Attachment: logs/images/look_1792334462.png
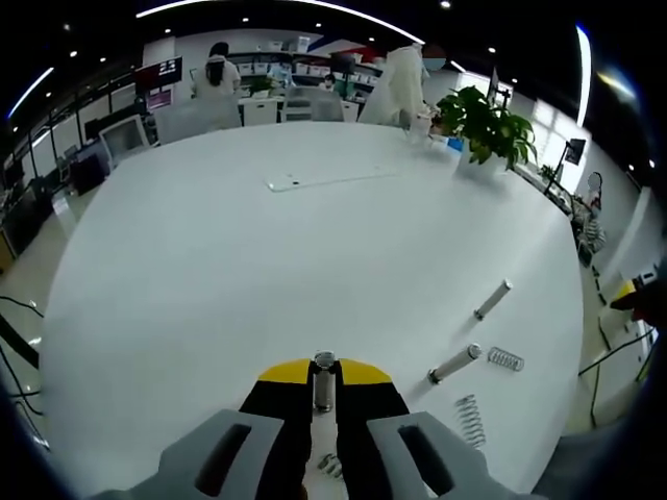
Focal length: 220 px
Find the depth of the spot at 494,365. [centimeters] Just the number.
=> 16.6
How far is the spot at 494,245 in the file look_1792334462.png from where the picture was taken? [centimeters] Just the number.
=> 32.7
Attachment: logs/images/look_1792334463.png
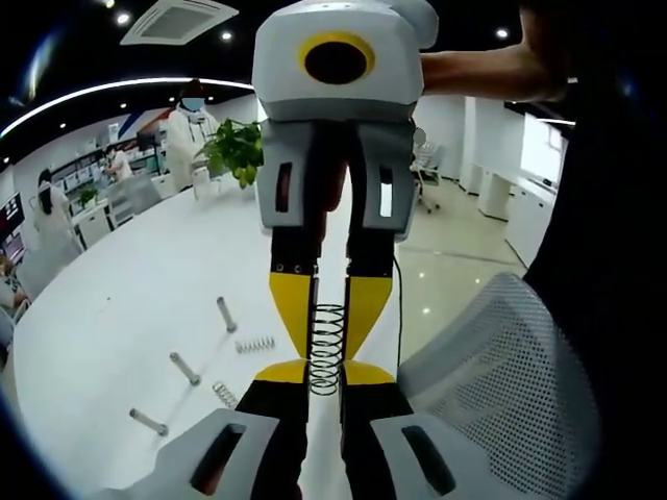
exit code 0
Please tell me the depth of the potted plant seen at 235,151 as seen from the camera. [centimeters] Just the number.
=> 65.7
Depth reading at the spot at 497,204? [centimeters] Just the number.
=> 278.4
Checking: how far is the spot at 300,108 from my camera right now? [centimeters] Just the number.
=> 9.0
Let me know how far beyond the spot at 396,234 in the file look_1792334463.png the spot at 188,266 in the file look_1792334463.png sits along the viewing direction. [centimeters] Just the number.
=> 31.8
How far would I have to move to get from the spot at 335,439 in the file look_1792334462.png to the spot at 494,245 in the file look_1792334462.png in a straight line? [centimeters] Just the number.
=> 40.1
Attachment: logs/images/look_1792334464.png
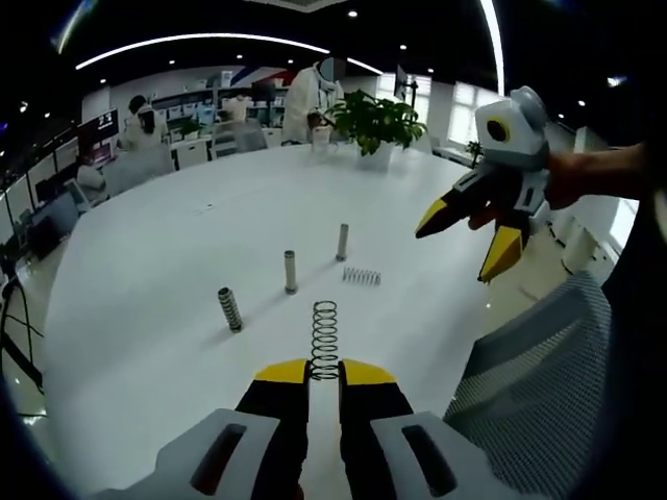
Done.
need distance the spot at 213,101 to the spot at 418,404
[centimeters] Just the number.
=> 598.5
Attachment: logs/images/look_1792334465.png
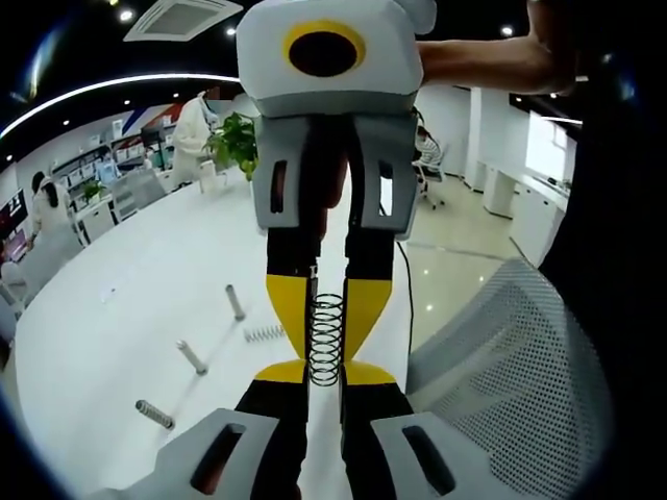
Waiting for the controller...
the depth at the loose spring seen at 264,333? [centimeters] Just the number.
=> 26.8
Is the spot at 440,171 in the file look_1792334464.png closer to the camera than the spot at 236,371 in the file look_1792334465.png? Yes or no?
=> no
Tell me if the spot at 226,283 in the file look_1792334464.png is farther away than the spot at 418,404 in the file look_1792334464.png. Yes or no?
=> yes
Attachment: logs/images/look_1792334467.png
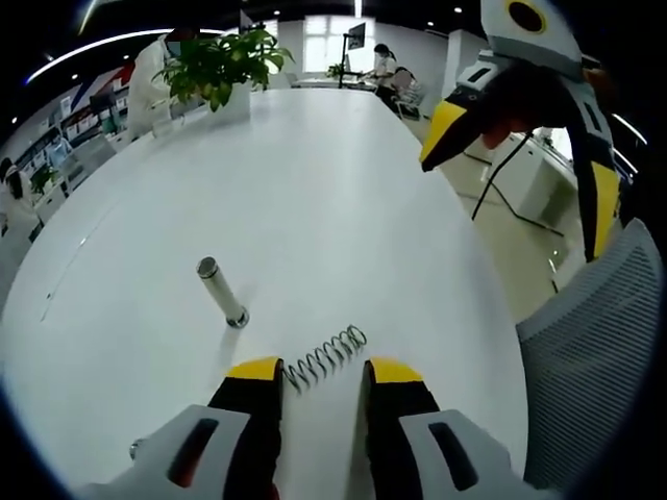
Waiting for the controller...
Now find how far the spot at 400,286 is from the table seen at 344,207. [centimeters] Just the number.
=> 10.7
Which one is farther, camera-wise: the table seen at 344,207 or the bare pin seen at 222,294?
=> table
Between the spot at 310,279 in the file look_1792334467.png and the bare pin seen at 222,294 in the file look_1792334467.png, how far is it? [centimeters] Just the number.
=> 7.0
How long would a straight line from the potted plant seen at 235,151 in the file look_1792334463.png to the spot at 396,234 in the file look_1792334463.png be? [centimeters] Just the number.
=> 75.6
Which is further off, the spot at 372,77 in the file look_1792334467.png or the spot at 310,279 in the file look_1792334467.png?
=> spot at 372,77 in the file look_1792334467.png
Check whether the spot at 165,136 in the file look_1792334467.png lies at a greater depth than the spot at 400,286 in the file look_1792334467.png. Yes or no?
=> yes
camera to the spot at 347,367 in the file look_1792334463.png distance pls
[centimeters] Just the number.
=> 9.7
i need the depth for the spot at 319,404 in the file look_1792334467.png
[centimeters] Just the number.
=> 10.8
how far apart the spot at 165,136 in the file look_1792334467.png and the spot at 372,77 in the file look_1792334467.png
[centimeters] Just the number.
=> 292.9
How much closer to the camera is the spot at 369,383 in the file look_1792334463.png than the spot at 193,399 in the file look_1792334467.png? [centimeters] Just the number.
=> 2.0
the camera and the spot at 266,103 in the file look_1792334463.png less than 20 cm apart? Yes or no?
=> yes
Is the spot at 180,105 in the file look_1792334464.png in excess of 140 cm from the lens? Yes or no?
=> yes
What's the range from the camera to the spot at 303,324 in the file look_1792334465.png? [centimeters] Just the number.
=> 10.3
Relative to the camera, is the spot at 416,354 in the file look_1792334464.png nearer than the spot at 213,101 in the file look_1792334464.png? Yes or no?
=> yes
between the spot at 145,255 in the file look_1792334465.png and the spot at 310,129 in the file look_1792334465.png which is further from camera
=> spot at 145,255 in the file look_1792334465.png
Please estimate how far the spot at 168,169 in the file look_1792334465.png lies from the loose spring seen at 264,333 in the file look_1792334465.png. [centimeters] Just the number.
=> 431.8
